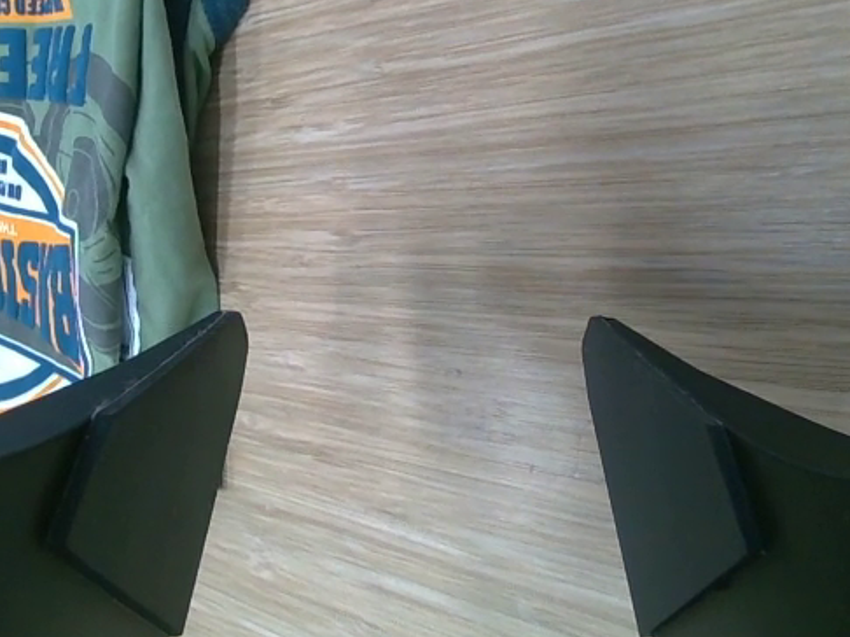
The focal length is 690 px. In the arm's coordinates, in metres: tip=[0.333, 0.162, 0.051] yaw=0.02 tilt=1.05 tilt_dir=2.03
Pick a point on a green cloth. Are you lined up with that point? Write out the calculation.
Green cloth: pixel (56, 42)
Where the gripper would land if it went straight down: (494, 325)
Gap right in the picture ≈ -0.155 m
Gap up in the picture ≈ 0.093 m
Picture right, in the arm's axes = (cos(yaw), sin(yaw)) = (cos(0.02), sin(0.02)) = (1.000, 0.020)
Picture up, in the arm's axes = (-sin(yaw), cos(yaw)) = (-0.020, 1.000)
Move = gap right × picture right + gap up × picture up = -0.155 × (1.000, 0.020) + 0.093 × (-0.020, 1.000) = (-0.157, 0.090) m
Target = tip + move = (0.333, 0.162) + (-0.157, 0.090) = (0.176, 0.252) m
Distance to move = √((-0.157)² + 0.090²) = 0.181 m
Lined up (within 0.02 m)? 0.181 ≥ 0.02, so no
